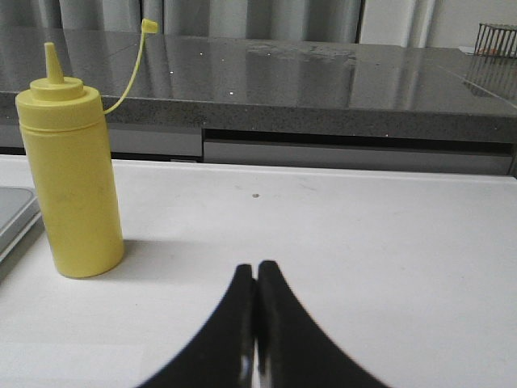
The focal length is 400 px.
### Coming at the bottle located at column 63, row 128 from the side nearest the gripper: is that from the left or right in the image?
right

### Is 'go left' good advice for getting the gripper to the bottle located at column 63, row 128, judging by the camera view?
yes

